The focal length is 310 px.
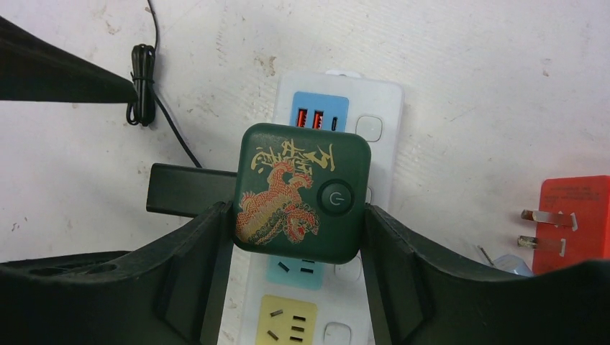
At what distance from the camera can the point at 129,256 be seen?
3.28 inches

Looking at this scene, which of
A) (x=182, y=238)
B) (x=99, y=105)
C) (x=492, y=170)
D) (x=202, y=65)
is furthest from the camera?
(x=99, y=105)

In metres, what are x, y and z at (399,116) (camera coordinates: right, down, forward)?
(0.058, -0.033, 0.186)

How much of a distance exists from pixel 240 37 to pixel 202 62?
3.8 centimetres

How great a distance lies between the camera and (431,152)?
0.208 m

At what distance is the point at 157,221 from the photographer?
0.255 meters

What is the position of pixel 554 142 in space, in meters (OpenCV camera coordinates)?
(0.156, -0.018, 0.191)

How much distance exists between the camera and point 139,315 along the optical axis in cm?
6.3

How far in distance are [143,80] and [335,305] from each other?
0.227 metres

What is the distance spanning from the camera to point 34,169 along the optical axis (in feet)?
0.953

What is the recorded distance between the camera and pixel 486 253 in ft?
0.643

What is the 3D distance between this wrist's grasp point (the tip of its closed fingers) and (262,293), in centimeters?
7.5

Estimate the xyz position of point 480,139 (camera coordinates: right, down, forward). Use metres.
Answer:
(0.116, -0.021, 0.201)

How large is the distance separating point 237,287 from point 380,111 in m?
0.163

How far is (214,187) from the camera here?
15.4cm

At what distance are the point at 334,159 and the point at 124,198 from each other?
0.704 ft

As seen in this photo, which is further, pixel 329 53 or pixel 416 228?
pixel 329 53

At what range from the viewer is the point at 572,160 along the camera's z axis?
7.40 inches

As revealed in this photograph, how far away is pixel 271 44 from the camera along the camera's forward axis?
0.789ft

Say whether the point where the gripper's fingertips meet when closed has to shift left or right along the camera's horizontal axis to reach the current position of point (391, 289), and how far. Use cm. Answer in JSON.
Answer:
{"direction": "right", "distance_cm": 3.0}

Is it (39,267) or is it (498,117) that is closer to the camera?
(39,267)

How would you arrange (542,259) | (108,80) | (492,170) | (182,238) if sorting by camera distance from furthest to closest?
(492,170) > (542,259) > (108,80) > (182,238)

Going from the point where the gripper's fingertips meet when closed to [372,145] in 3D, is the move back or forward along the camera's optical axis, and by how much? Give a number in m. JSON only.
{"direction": "forward", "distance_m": 0.037}

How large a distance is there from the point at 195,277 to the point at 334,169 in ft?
0.220

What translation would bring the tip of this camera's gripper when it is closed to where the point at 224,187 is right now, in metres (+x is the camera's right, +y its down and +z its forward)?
(-0.035, -0.010, 0.004)

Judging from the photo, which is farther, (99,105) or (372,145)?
(99,105)

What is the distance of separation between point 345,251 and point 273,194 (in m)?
0.038
